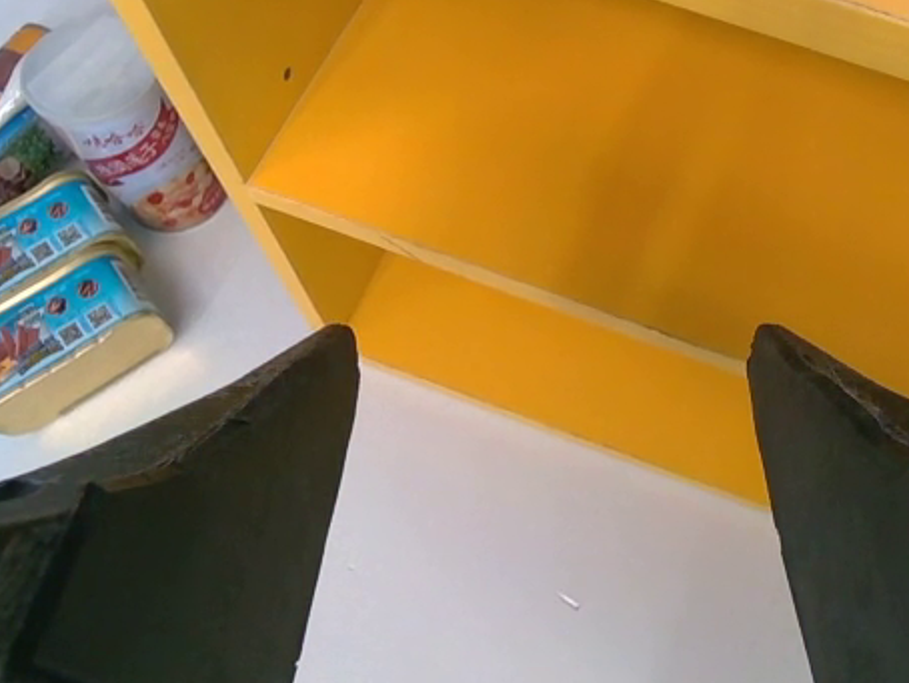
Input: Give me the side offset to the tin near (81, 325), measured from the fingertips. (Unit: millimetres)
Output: 243 to the left
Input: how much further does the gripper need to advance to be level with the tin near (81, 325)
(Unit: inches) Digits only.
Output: 5.5
